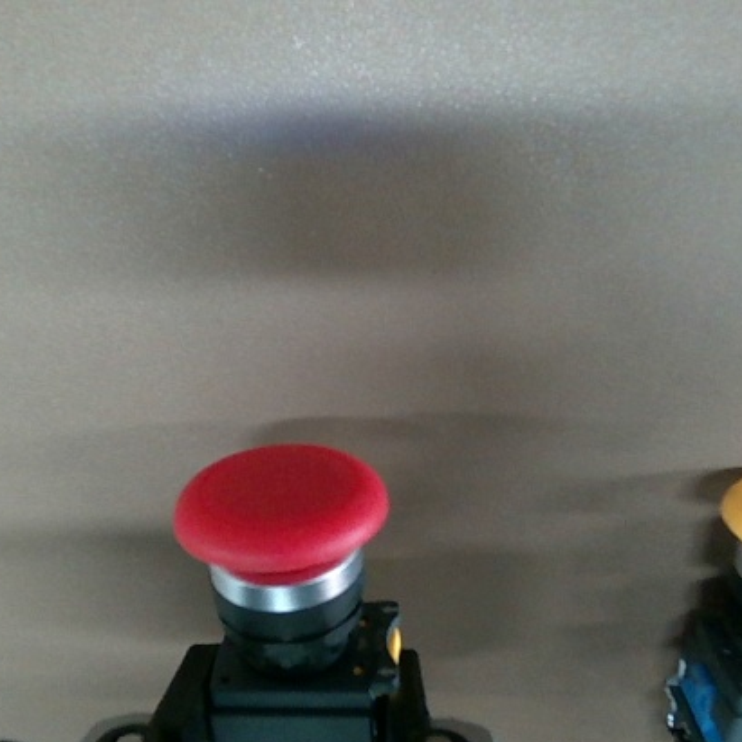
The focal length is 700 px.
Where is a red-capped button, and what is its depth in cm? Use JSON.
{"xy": [273, 513], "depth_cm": 12.6}
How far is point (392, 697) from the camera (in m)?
0.133
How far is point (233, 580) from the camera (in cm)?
12.5
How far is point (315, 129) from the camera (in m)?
0.139
